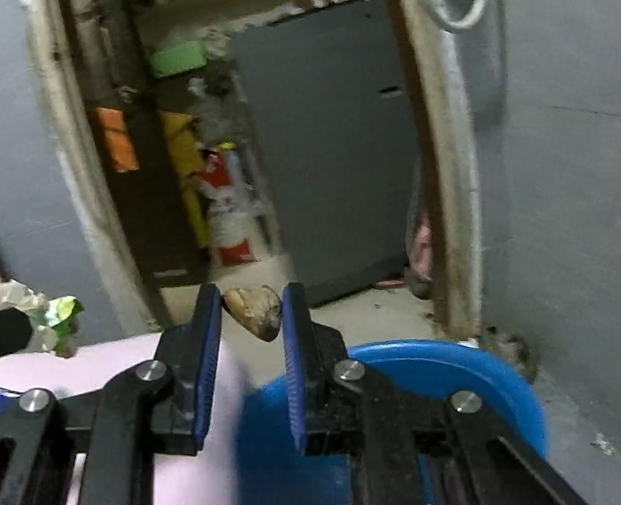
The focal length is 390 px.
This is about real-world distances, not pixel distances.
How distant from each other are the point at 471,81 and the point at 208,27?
4.863 feet

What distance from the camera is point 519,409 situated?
0.266 m

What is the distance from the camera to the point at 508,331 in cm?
87.7

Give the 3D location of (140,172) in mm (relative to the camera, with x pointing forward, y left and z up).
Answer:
(1366, 656, 306)

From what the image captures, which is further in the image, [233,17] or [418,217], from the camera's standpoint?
[233,17]

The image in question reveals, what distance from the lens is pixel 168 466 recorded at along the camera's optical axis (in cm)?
18.7

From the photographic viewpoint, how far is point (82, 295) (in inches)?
26.69

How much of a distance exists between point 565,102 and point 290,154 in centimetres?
70.9

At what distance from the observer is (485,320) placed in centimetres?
89.8

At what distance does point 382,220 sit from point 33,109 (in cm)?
96.3

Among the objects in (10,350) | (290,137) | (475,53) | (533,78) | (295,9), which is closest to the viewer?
(10,350)

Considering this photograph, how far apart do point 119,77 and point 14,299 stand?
1.424 meters

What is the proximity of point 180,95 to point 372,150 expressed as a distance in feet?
3.094

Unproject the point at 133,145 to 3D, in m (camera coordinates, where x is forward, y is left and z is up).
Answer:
(1.325, 0.677, 0.404)

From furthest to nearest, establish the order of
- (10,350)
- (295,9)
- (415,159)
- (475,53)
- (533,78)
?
1. (295,9)
2. (415,159)
3. (475,53)
4. (533,78)
5. (10,350)

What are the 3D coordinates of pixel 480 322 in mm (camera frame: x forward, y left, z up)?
(892, -429, -184)

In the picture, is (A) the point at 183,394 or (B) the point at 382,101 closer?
(A) the point at 183,394

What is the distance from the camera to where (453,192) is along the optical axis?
2.521 feet

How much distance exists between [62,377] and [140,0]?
1.887 meters

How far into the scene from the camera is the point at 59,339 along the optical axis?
0.455ft

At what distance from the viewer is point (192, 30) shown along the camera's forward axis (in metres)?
1.599

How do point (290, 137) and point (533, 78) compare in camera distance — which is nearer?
point (533, 78)

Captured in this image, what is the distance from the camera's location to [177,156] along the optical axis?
149.3 cm
